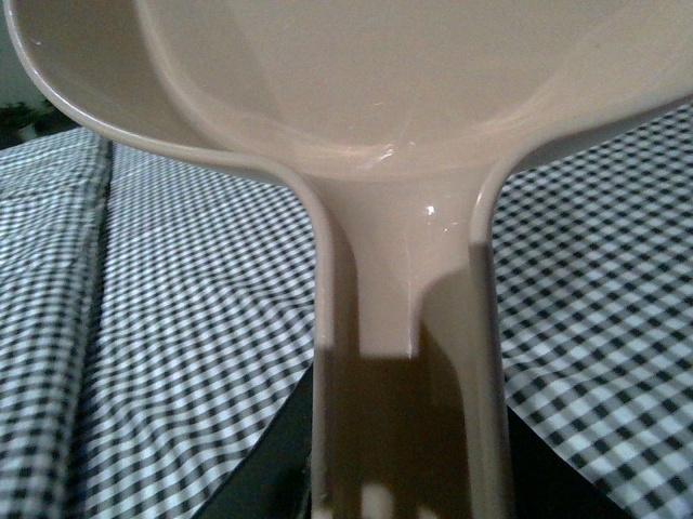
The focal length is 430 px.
Operator: Compare the dustpan located at (358, 87) with point (72, 394): which one is closer to the camera?
Robot: The dustpan located at (358, 87)
Operator: What's the z-distance of point (316, 377) from the camera?
Robot: About 7.0 cm
Operator: Is point (134, 49) more than 8.7 cm from where the picture was taken?
Robot: Yes
Operator: Along the viewing direction, how far away is point (153, 296)?
Robot: About 59.5 cm
Operator: depth from camera for point (575, 128)
Robot: About 7.2 cm
